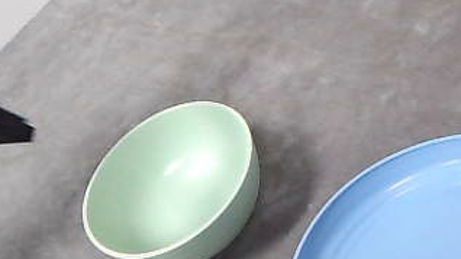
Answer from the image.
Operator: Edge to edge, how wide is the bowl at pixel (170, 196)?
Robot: 13.2 centimetres
